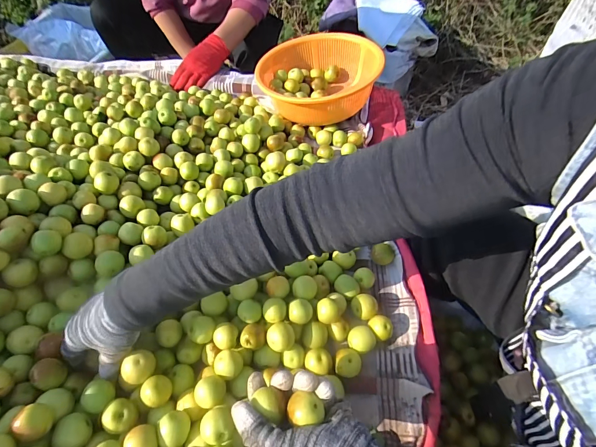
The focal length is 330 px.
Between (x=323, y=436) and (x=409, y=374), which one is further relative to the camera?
(x=409, y=374)

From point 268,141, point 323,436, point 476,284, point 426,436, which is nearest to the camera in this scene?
point 323,436

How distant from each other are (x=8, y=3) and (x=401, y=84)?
90.53 inches

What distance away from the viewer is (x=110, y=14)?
1.014 m

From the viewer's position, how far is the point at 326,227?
0.284 meters

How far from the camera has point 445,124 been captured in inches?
9.55

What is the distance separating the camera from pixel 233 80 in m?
0.813

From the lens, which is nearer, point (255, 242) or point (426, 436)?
point (255, 242)

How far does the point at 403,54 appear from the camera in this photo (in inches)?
54.11

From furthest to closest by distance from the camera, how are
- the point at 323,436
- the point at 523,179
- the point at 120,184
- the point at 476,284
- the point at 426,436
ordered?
the point at 120,184
the point at 476,284
the point at 426,436
the point at 323,436
the point at 523,179

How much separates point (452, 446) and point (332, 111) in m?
0.599

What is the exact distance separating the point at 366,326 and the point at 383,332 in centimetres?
2.3

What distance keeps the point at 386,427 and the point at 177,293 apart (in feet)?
0.921

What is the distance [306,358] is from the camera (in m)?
0.397

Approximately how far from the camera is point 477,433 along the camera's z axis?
0.480 m

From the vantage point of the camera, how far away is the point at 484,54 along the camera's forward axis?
1753mm

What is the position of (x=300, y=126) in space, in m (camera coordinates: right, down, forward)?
(0.006, -0.206, 0.696)

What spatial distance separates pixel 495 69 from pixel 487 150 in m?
1.935

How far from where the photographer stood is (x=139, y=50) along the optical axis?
42.82 inches

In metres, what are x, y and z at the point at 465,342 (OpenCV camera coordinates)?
(0.299, 0.212, 0.583)

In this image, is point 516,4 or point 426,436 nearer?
point 426,436

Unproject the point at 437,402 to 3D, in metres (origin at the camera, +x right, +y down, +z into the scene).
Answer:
(0.161, 0.207, 0.377)

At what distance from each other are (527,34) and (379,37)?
3.331 feet
